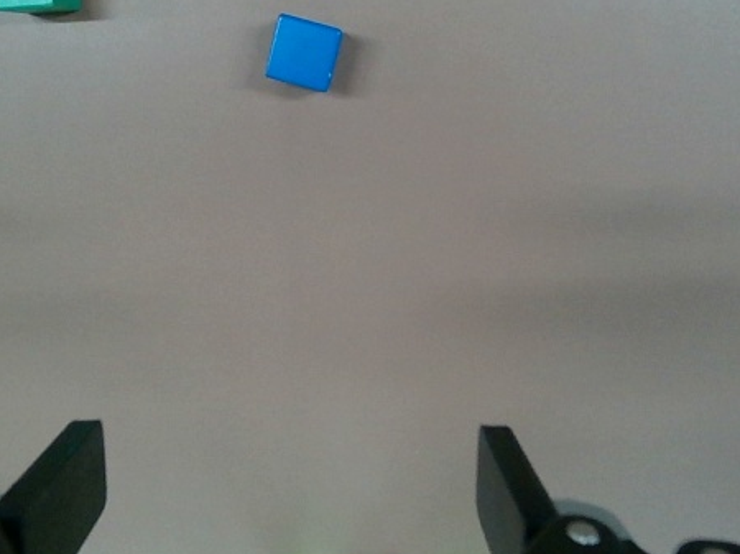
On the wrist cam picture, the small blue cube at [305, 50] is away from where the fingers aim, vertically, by 14.3 centimetres up.
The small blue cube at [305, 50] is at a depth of 48.8 centimetres.
